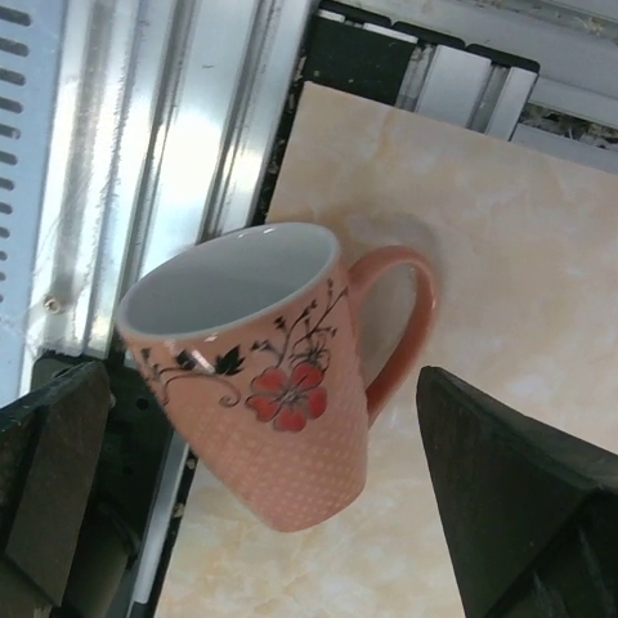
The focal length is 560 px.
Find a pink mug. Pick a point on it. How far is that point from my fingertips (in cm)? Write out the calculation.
Where the fingertips would meet: at (257, 381), depth: about 14.9 cm
Pink mug: at (215, 299), depth: about 20.6 cm
Ahead = object depth - fingertip depth = 20.6 - 14.9 = 5.7 cm
Right of the fingertips: about -1.6 cm
Down from the fingertips: about -2.3 cm
Distance = sqrt(ahead^2 + right^2 + down^2) = sqrt(5.7^2 + (-1.6)^2 + (-2.3)^2) = 6.4 cm
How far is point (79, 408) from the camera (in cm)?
12.6
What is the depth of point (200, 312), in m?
0.20
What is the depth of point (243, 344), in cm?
16.0
